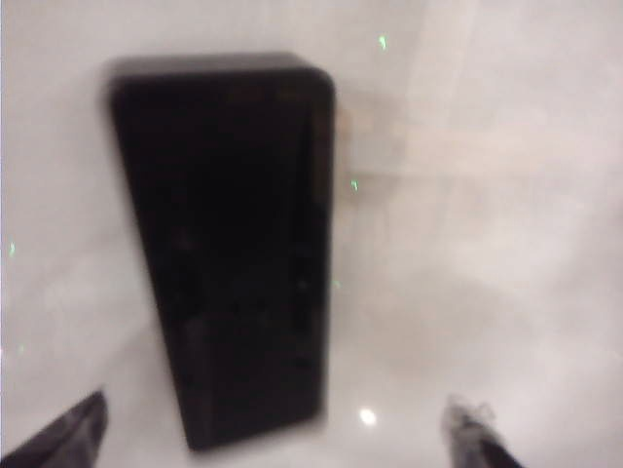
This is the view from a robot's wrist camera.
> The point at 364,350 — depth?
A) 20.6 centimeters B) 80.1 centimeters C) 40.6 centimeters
A
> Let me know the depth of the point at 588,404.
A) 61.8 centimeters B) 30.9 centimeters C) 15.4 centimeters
B
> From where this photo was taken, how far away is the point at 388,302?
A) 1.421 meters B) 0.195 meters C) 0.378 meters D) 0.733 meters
B
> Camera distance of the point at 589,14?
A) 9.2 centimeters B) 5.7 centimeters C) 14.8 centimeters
C
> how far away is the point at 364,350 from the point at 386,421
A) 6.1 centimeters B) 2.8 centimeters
A
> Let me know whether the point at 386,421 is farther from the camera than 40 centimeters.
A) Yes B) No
B
